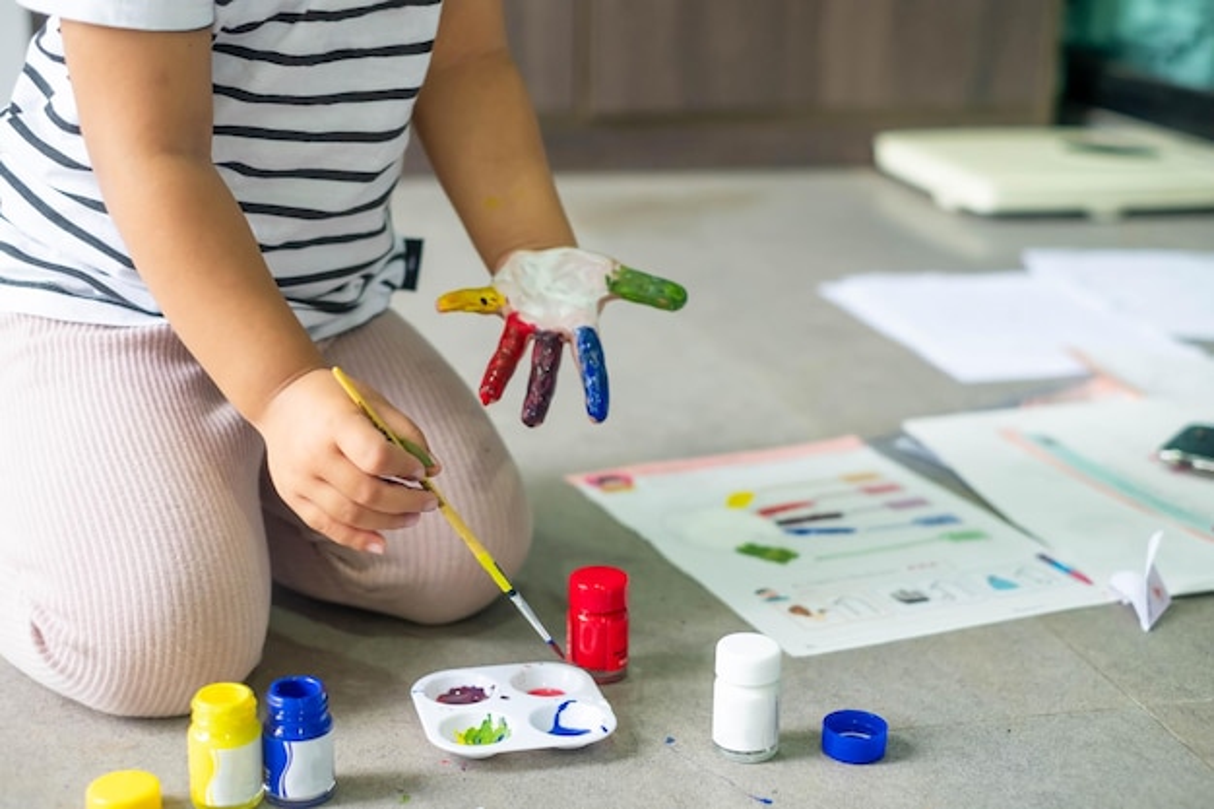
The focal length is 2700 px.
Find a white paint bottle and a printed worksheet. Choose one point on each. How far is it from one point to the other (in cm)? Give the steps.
White paint bottle: pixel (747, 697), depth ≈ 119.6 cm
Printed worksheet: pixel (838, 546), depth ≈ 145.0 cm
Difference across the image ≈ 8.2 cm
Depth difference = 145.0 − 119.6 = 25.4 cm
Straight-line distance = √(difference across the image² + depth difference²) = √(8.2² + 25.4²) = 26.7 cm
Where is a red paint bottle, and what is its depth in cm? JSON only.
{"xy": [598, 621], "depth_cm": 127.5}
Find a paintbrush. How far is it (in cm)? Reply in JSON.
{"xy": [450, 515], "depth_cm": 121.6}
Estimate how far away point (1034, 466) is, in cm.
155.9
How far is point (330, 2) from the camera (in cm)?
126.5
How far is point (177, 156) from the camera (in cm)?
117.6
